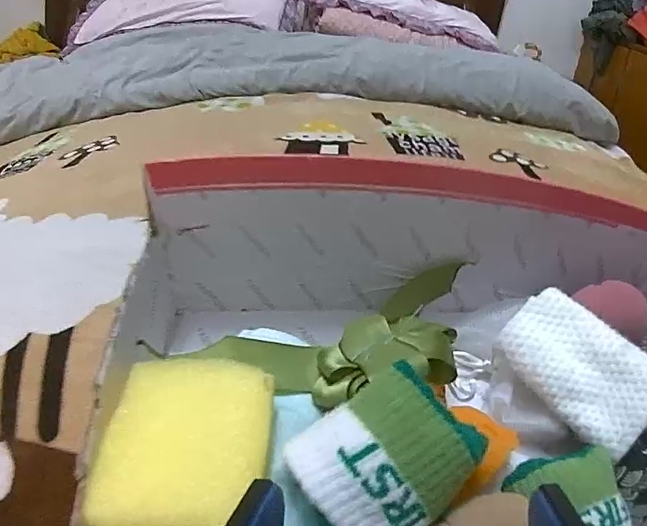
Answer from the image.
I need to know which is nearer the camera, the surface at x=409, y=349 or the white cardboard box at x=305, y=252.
surface at x=409, y=349
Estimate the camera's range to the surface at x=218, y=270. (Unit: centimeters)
22.3
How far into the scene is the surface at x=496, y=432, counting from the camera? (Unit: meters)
0.156
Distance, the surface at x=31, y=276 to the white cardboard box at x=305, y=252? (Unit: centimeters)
21.9
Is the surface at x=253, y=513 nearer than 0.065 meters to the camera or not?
No
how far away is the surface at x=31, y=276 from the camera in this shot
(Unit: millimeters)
286
